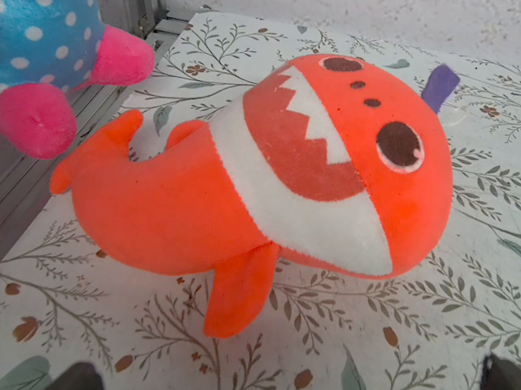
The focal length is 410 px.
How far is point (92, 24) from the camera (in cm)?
20.8
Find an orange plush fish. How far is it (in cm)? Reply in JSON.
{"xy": [313, 176], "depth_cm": 15.2}
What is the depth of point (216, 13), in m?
0.406
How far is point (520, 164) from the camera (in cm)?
28.7
